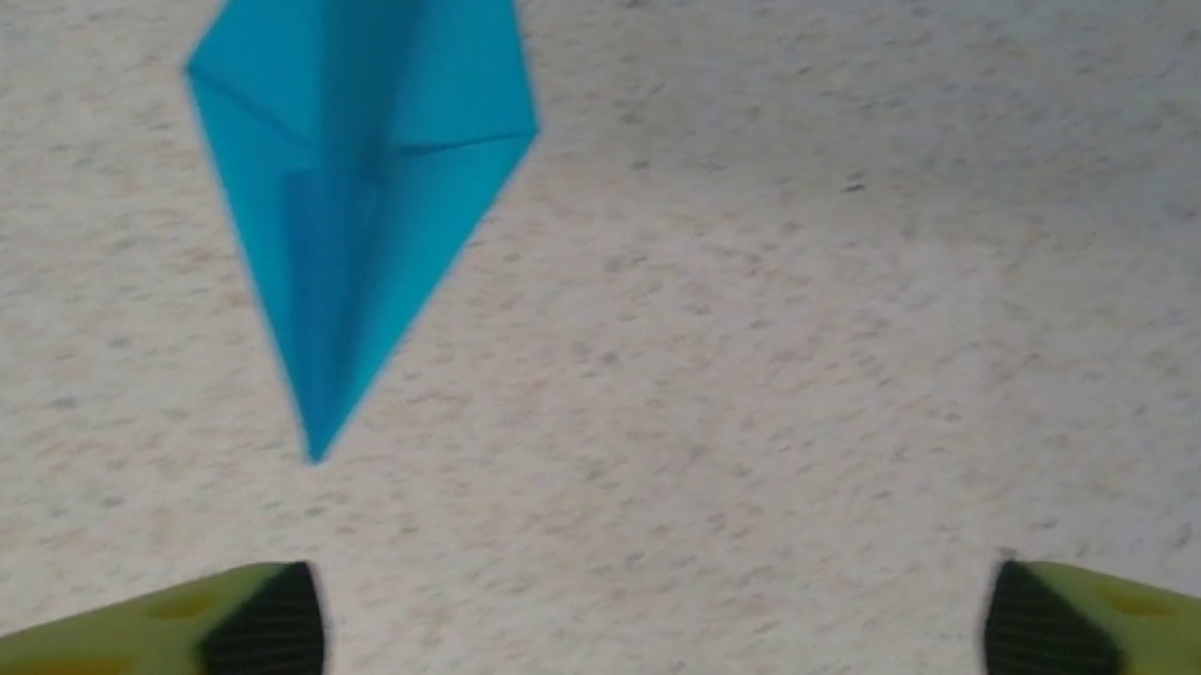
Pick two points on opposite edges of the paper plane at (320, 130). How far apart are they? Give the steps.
Real size ≈ 11.9 cm
Opposite edges: (193, 56), (477, 221)
Apparent size = sqrt((477 - 193)^2 + (221 - 56)^2) = 328 px
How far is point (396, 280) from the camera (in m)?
0.29
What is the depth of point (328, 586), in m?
0.28
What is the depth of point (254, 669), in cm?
8.0
